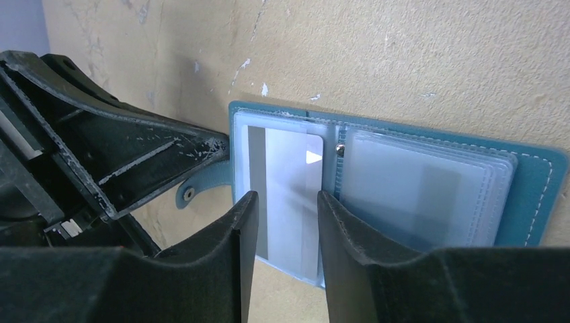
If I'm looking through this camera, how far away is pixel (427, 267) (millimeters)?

38 mm

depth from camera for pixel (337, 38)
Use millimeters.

134 mm

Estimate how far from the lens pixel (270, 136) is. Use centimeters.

16.3 cm

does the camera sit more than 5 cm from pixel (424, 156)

yep

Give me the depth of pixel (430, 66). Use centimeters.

11.1 cm

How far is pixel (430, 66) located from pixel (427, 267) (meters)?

0.096 m

